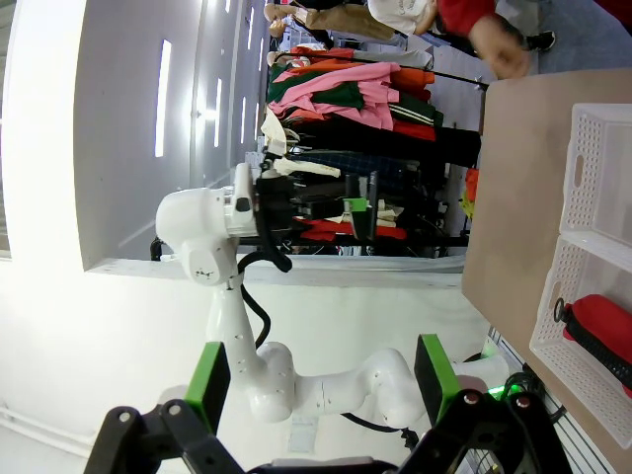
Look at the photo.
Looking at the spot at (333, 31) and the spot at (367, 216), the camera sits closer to the spot at (367, 216).
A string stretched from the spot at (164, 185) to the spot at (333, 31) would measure 1.97 m.
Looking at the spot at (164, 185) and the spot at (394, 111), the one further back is the spot at (164, 185).
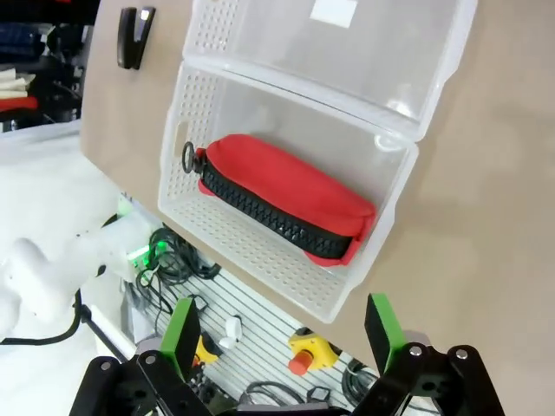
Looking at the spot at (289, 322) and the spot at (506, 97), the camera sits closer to the spot at (506, 97).
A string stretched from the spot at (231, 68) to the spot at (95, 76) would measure 0.43 m.
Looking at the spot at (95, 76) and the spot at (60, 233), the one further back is the spot at (60, 233).
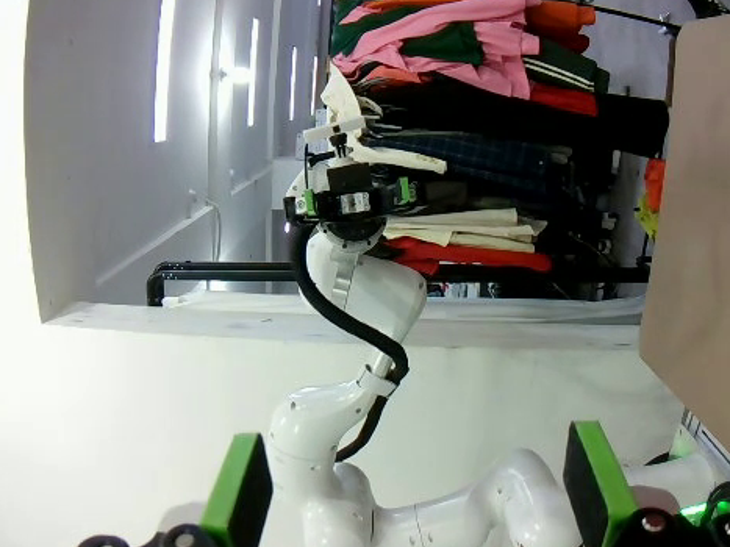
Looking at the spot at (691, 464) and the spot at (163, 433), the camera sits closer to the spot at (691, 464).
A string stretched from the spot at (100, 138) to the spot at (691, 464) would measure 2.26 m.
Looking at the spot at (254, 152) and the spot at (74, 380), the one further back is the spot at (254, 152).
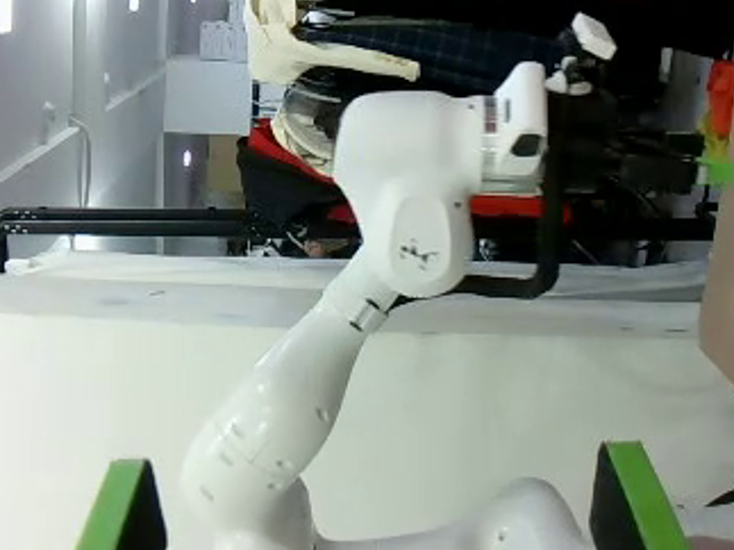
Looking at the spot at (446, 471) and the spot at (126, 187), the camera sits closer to the spot at (446, 471).
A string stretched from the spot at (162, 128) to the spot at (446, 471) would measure 4.16 m.
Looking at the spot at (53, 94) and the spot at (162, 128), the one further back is the spot at (162, 128).
